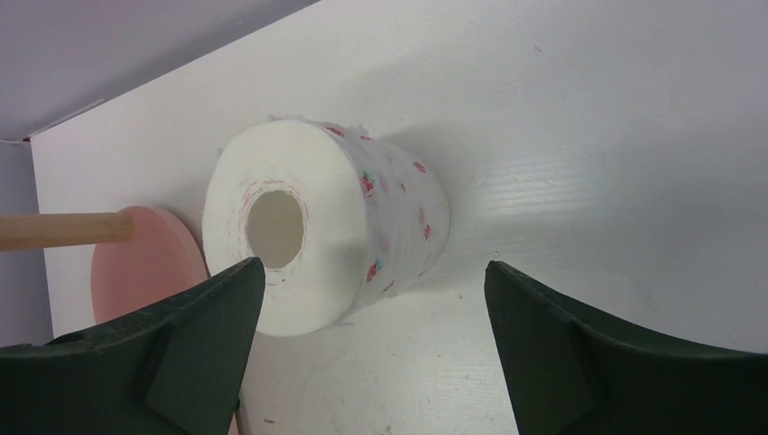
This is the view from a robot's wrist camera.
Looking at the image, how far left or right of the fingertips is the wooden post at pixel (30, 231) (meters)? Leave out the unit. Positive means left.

+0.286

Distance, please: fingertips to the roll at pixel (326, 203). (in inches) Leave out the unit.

1.7

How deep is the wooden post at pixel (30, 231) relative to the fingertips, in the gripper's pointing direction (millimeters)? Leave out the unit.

115

